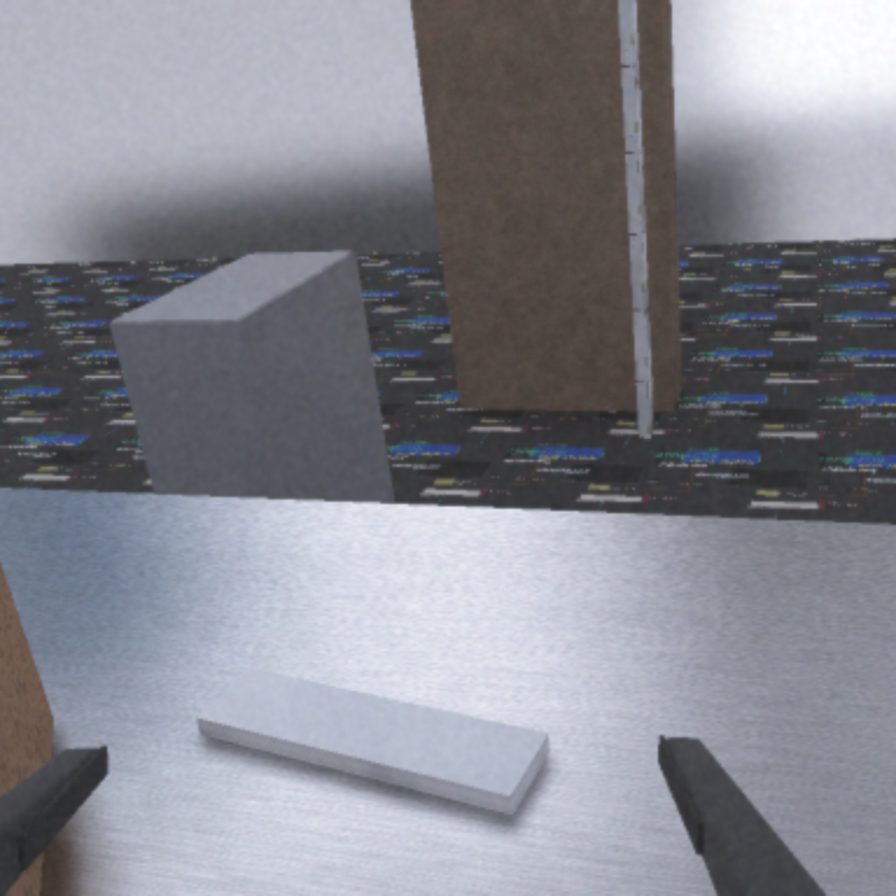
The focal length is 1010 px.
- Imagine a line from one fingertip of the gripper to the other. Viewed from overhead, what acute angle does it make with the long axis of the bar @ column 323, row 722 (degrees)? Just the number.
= 26
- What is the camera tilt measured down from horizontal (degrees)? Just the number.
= 23
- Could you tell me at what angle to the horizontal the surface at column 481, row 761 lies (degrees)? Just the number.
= 0
